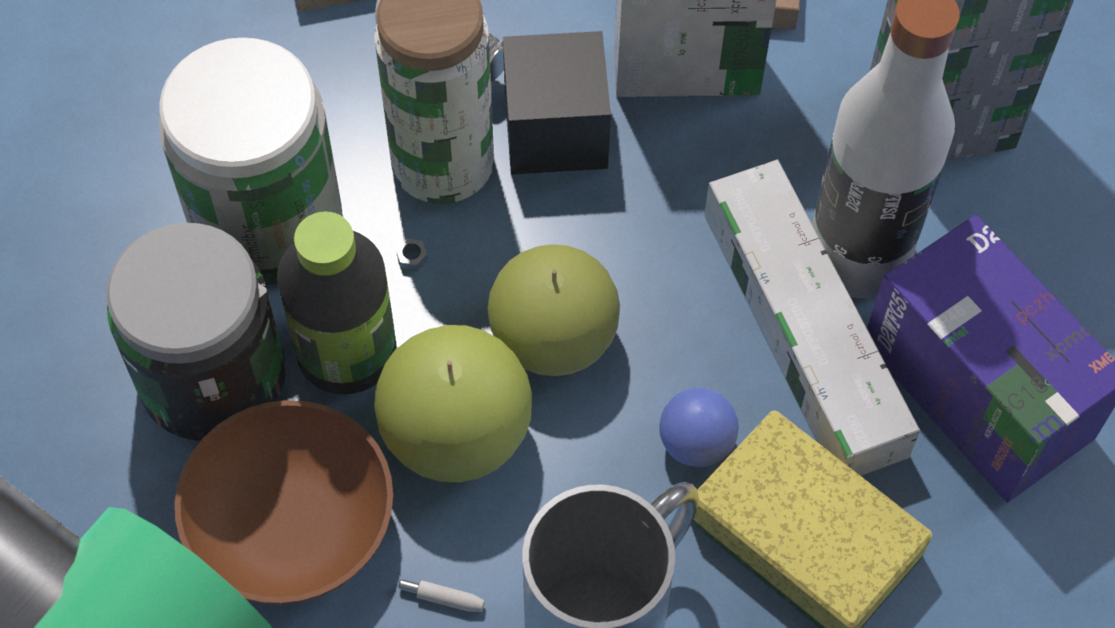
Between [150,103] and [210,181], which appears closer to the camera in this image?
[210,181]

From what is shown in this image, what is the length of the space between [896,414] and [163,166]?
0.452 m

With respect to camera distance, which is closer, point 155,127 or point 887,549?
point 887,549

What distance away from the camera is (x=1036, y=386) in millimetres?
1001

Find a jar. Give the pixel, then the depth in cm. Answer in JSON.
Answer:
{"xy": [436, 96], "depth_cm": 103.7}

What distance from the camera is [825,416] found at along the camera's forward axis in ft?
3.412

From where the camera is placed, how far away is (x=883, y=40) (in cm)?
113.8

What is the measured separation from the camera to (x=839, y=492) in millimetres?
1023

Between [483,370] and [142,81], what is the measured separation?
1.060ft

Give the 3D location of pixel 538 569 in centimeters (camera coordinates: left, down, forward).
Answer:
(0.9, 12.9, 98.3)

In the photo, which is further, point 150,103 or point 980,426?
point 150,103

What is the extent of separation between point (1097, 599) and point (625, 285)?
0.310 meters

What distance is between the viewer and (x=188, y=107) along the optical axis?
3.342ft

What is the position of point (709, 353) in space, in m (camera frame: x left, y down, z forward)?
(-0.085, 0.022, 1.097)

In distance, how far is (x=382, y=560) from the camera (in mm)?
1038

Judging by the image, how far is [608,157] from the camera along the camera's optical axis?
3.797ft

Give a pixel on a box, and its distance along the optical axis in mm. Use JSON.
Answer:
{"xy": [810, 319], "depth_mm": 1065}

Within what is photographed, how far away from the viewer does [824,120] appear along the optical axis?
117.0 centimetres

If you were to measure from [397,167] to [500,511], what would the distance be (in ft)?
0.697
